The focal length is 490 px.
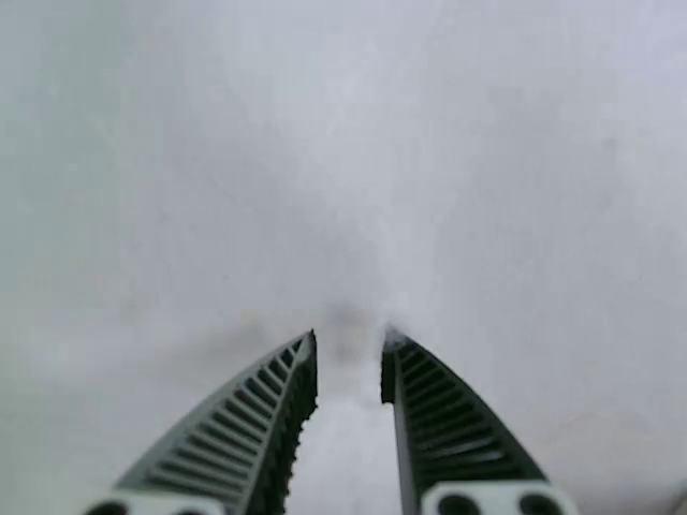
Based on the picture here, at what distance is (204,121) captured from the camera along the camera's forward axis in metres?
0.13

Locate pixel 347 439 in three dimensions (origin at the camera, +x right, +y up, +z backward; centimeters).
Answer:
(0.4, -5.5, -14.2)

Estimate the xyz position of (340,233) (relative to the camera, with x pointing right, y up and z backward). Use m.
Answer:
(0.002, 0.005, -0.137)

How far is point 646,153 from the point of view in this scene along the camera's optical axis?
0.14m

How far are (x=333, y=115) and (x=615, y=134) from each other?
7.7cm

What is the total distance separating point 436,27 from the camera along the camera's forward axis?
13.0 centimetres

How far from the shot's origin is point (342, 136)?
0.436 feet

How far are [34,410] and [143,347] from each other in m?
0.04

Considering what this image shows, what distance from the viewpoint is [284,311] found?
136mm

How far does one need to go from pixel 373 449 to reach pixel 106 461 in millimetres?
78

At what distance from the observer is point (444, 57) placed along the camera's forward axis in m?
0.13

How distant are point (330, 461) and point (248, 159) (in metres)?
0.09

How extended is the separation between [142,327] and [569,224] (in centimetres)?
12.4

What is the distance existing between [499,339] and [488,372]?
1.0 centimetres

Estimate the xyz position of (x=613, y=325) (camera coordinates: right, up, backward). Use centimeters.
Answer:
(8.1, -2.1, -14.0)

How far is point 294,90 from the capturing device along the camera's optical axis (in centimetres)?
13.0

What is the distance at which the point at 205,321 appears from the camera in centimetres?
13.9

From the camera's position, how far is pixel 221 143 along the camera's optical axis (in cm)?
13.0
